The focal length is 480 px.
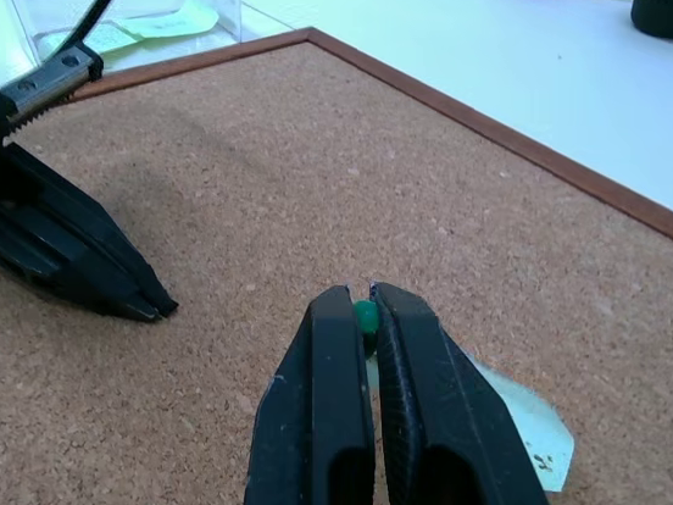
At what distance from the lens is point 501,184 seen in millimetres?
234

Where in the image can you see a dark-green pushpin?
(366, 318)

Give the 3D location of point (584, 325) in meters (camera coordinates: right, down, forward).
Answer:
(0.089, 0.026, 0.175)

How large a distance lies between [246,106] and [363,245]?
0.415 ft

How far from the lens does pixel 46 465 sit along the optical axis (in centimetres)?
12.3

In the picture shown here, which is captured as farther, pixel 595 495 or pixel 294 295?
pixel 294 295

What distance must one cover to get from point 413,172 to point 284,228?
7.6 centimetres

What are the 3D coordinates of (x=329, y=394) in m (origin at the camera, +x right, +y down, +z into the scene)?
(-0.001, 0.019, 0.064)

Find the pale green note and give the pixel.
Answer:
(528, 436)

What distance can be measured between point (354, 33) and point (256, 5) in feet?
0.31

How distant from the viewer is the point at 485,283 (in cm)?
18.6

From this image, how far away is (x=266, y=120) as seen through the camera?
0.859 ft

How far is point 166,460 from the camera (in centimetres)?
12.7

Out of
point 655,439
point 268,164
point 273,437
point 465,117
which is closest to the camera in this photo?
point 273,437

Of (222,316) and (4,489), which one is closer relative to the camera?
(4,489)

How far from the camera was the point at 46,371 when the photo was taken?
143 millimetres

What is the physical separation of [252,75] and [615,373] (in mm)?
253

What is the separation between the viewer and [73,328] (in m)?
0.15

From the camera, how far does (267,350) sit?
6.12 inches
